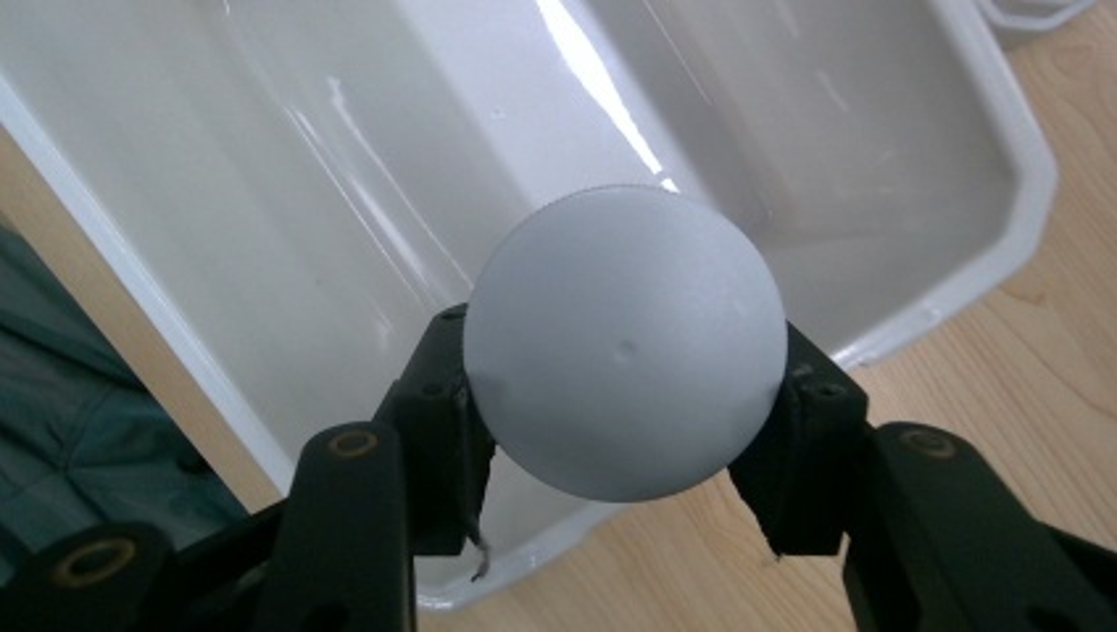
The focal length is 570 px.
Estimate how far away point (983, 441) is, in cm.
25.2
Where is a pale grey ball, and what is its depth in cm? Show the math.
Pixel: (620, 343)
Endpoints: (481, 415), (768, 271)
Span in pixels = √((768 - 481)² + (415 - 271)²) = 321 px
True span ≈ 4.3 cm
Distance = focal length × true span / span in pixels = 570 × 4.3 / 321 = 7.6 cm
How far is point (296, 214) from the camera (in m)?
0.25
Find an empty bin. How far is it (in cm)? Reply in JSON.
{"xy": [264, 159], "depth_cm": 24.7}
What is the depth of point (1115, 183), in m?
0.23
